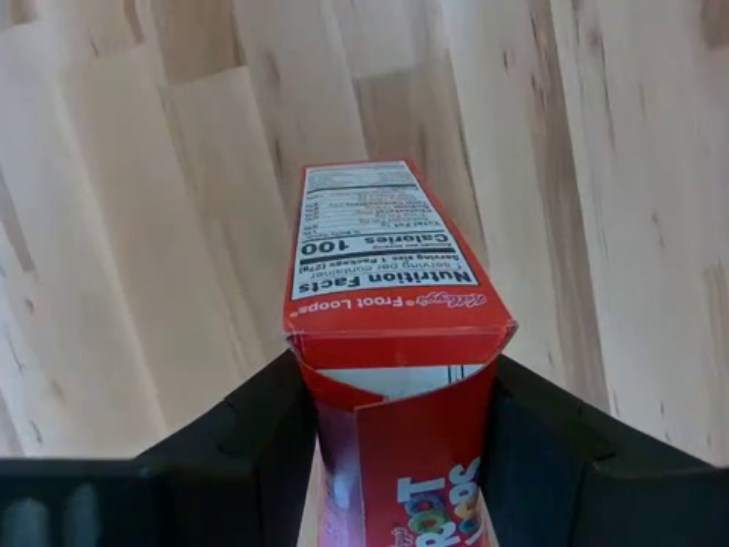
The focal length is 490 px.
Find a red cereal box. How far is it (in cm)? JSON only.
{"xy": [398, 324], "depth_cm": 8.1}
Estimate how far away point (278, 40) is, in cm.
21.7
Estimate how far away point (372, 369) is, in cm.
8.1
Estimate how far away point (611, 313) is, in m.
0.228
